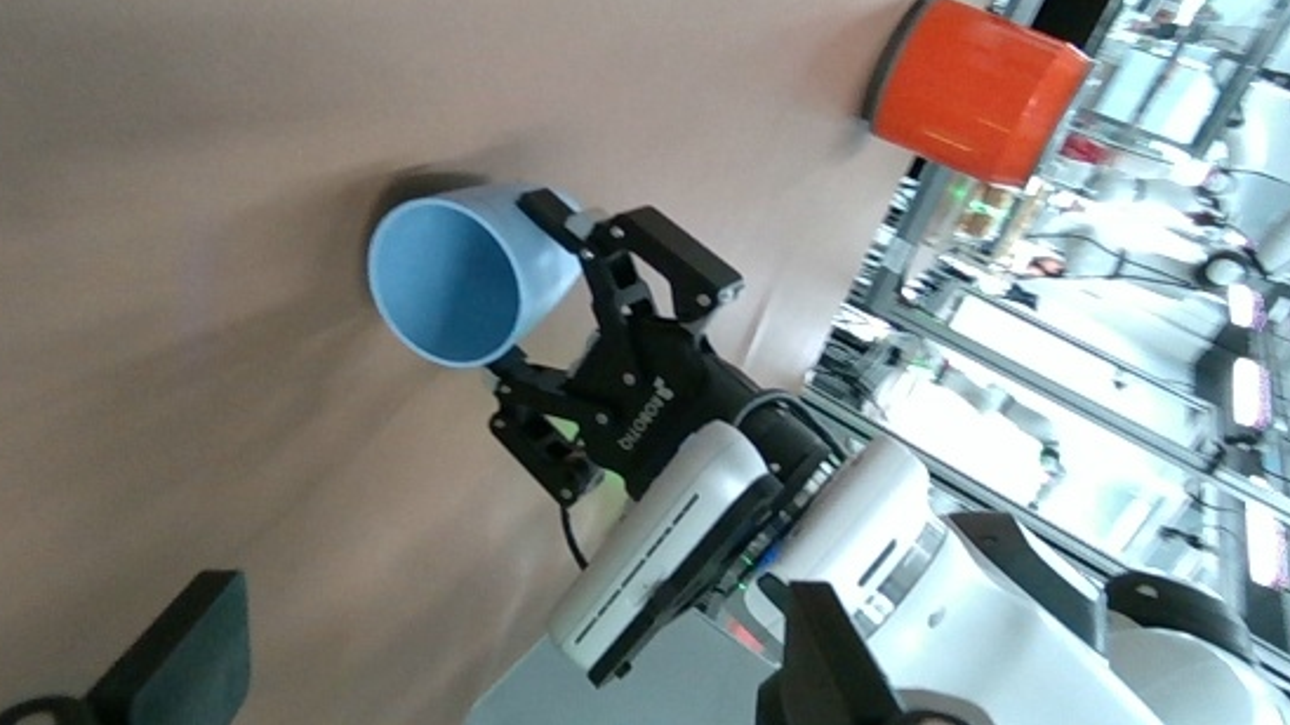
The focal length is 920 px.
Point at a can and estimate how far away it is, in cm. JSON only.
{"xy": [975, 90], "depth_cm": 101.6}
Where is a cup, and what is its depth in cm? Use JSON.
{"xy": [453, 276], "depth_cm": 45.5}
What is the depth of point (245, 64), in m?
0.322
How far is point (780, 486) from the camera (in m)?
0.377
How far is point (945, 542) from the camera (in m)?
0.396
